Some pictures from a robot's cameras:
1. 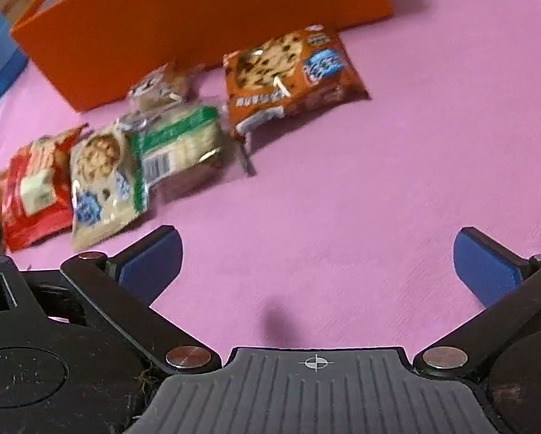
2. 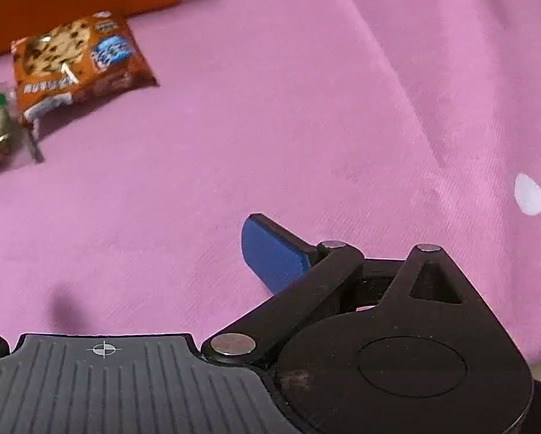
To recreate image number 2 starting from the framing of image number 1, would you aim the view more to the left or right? right
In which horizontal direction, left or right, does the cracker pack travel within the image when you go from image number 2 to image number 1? right
